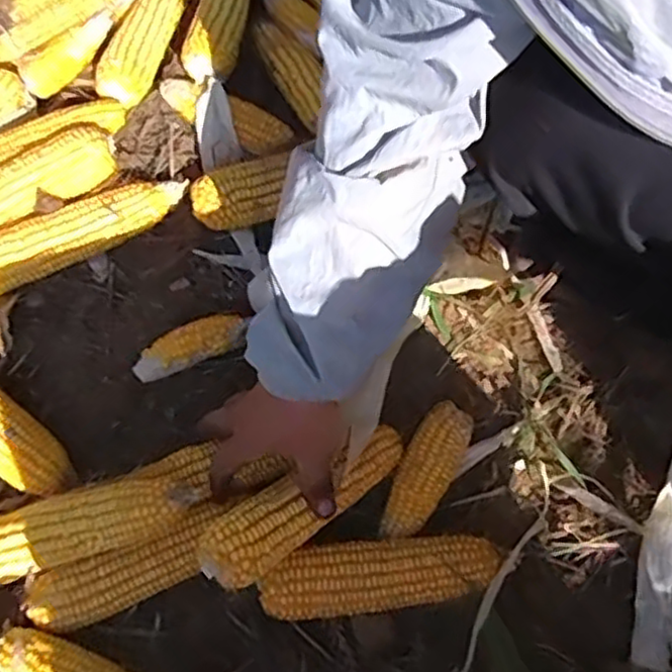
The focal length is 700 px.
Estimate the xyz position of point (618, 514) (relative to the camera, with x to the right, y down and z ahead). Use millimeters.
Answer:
(221, 140, 552)

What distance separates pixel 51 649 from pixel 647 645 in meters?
0.427

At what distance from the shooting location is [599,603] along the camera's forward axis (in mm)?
537

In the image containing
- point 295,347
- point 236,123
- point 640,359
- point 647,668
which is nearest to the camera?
point 295,347

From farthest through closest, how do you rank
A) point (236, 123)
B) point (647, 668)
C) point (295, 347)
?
point (236, 123) > point (647, 668) > point (295, 347)

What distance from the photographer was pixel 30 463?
21.50 inches

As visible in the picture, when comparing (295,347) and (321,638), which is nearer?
(295,347)

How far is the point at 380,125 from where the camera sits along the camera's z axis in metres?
0.363

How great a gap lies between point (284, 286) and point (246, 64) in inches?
14.18

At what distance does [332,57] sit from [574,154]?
131mm

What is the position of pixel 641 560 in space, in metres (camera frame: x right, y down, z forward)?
(0.233, 0.171, 0.540)

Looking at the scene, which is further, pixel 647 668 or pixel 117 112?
pixel 117 112

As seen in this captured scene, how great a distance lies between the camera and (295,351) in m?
0.447

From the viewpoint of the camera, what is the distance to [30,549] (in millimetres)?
516

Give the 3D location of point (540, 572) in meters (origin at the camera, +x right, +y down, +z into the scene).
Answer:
(0.159, 0.184, 0.552)

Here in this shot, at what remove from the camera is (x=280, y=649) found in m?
0.519

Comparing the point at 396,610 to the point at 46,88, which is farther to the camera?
the point at 46,88

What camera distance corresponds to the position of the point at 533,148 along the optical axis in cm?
33.0

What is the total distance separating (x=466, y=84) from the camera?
0.320 meters

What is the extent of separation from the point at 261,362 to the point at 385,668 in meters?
0.243

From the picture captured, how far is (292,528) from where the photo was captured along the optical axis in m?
0.501

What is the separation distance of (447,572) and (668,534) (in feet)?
0.555

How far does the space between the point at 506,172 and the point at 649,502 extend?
34.9 cm
